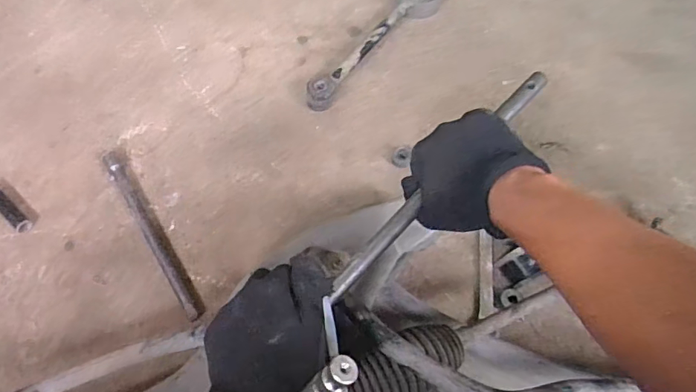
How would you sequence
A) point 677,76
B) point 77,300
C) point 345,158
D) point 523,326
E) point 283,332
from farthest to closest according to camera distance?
1. point 677,76
2. point 345,158
3. point 523,326
4. point 77,300
5. point 283,332

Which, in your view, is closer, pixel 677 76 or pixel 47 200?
pixel 47 200

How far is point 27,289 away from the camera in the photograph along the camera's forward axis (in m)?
0.523

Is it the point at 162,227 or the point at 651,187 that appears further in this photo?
the point at 651,187

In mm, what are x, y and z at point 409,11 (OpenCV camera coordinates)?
(90, -281, 754)

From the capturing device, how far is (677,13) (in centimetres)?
81.8

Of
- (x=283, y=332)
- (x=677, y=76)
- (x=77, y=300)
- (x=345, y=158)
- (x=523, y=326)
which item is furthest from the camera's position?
(x=677, y=76)

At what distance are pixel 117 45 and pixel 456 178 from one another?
1.827ft

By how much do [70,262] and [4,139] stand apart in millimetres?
212

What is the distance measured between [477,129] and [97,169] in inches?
18.34

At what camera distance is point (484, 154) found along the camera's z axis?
0.413 meters

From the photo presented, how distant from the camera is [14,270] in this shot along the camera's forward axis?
52.9cm

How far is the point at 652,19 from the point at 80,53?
86.5cm

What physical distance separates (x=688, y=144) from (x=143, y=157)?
2.436 ft

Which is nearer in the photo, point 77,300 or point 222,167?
point 77,300

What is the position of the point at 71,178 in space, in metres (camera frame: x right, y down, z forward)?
(-0.360, -0.022, 0.587)

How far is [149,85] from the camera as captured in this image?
666mm

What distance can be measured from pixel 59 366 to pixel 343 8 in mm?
635

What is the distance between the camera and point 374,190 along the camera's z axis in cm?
63.3

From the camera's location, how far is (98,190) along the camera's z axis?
58.3cm

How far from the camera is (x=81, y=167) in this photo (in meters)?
0.595

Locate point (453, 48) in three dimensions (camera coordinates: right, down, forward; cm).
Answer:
(15.6, -22.2, 75.8)

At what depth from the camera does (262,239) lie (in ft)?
1.931
